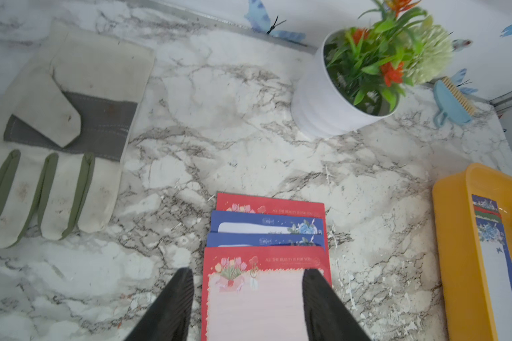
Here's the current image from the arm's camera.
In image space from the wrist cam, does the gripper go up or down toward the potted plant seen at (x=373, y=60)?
In this camera frame, the fingers aim at the potted plant seen at (x=373, y=60) once they move up.
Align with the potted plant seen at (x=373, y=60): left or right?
To reach the potted plant seen at (x=373, y=60), the hand has to go right.
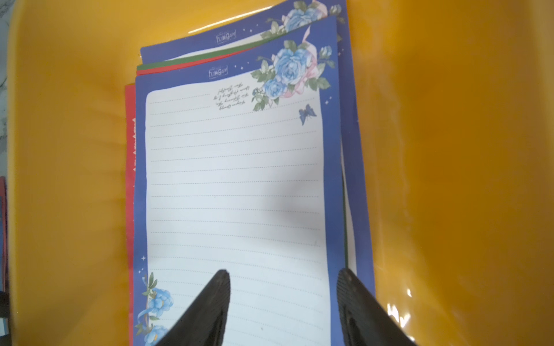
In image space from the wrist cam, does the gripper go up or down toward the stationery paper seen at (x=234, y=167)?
In this camera frame, the fingers aim at the stationery paper seen at (x=234, y=167) once they move up.
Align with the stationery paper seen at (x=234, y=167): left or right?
To reach the stationery paper seen at (x=234, y=167), the hand has to go left.
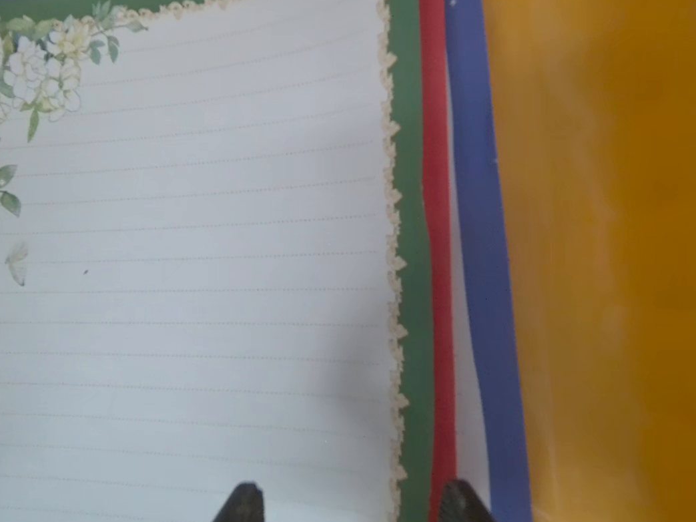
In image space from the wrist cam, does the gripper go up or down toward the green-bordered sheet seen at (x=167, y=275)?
In this camera frame, the fingers aim at the green-bordered sheet seen at (x=167, y=275) once they move up.
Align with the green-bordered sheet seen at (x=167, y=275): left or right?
To reach the green-bordered sheet seen at (x=167, y=275), the hand has to go left.
